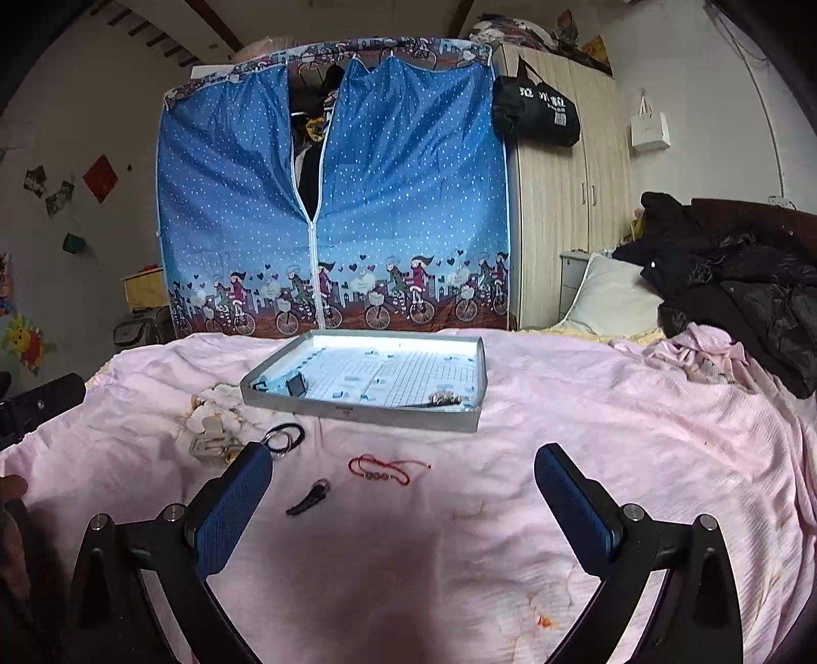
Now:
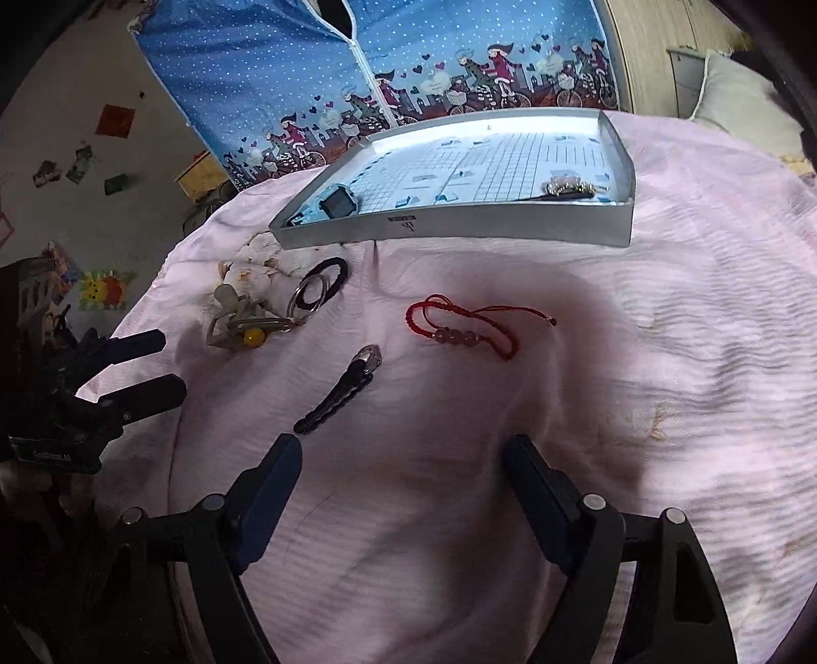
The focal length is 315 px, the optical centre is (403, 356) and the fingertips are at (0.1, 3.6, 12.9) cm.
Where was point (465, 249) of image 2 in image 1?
[380, 432]
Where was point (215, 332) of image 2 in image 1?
[195, 448]
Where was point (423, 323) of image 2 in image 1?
[357, 469]
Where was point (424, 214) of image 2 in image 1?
[355, 408]
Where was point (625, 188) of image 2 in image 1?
[479, 399]
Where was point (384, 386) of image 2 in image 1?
[334, 499]
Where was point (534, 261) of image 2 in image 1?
[419, 441]
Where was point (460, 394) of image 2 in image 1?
[378, 501]
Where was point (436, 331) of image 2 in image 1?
[365, 473]
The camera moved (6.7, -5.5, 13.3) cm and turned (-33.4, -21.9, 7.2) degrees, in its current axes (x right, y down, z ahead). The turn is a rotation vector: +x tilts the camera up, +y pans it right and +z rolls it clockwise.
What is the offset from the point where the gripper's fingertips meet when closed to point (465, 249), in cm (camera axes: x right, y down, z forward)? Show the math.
Match in image 1: (380, 432)
Lens distortion: too large to triangulate
Depth ≈ 20.4 cm
Right of the camera ≈ 4.3 cm
Down from the camera ≈ -7.3 cm
Offset = (right, down, depth) − fingertips = (4.3, -7.3, 20.4) − (0.1, 3.6, 12.9) = (4.2, -10.9, 7.5) cm
Between the fingers? no
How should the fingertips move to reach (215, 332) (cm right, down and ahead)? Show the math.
Match in image 1: (195, 448)
Lens distortion: too large to triangulate
Depth ≈ 25.8 cm
Right of the camera ≈ -17.7 cm
Down from the camera ≈ -2.3 cm
Offset = (right, down, depth) − fingertips = (-17.7, -2.3, 25.8) − (0.1, 3.6, 12.9) = (-17.8, -5.9, 12.9) cm
Between the fingers? no
